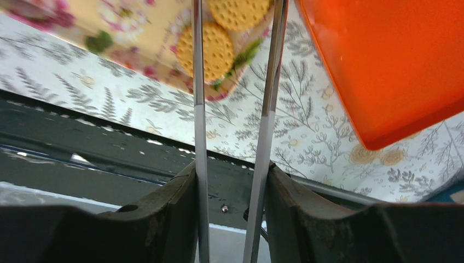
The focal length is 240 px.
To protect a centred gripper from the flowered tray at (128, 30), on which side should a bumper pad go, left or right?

left

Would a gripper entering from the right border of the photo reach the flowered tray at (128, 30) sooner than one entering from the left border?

no

